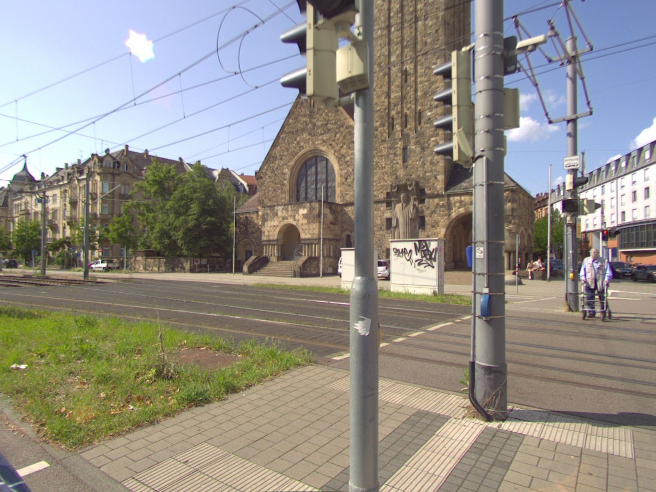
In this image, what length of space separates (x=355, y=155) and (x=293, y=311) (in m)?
9.30

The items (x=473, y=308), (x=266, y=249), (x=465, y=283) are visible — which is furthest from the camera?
(x=266, y=249)

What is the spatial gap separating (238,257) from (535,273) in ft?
104

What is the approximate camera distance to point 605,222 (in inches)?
3028

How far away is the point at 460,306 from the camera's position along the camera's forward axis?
12.5 metres

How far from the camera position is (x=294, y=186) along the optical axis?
44636mm

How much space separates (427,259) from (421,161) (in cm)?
2210

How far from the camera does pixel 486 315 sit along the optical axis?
35.7 feet

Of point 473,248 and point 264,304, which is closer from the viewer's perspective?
point 264,304

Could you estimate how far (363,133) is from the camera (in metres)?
2.27

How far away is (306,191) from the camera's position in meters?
43.7

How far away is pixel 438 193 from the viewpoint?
34.5m

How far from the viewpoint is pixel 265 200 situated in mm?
46498

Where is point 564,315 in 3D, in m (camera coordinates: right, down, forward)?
(6.04, 1.72, 10.79)

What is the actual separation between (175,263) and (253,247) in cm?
893

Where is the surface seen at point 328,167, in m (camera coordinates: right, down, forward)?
(0.02, -7.89, 42.18)

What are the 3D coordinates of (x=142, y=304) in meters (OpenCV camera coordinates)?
(-5.96, 1.81, 12.89)

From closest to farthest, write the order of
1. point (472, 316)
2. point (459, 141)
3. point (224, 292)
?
point (459, 141)
point (472, 316)
point (224, 292)

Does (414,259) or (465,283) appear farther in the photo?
(465,283)

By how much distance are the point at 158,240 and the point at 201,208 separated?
6051 millimetres

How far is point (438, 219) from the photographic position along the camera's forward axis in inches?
1356

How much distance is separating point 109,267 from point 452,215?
127 ft

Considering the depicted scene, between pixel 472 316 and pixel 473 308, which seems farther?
pixel 473 308
